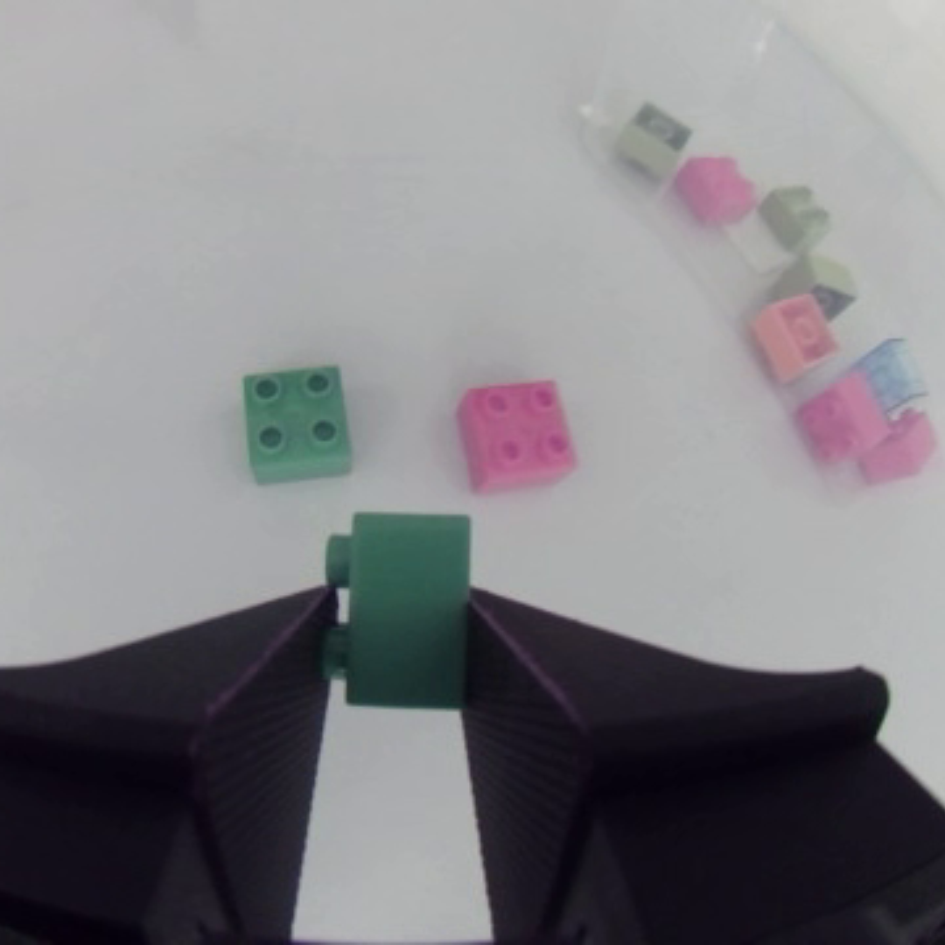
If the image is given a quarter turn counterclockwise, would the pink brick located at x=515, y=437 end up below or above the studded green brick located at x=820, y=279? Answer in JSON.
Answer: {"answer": "below"}
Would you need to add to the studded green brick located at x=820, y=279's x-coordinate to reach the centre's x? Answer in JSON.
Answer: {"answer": "no"}
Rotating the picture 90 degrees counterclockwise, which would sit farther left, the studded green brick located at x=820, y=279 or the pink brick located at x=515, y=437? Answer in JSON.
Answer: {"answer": "the studded green brick"}
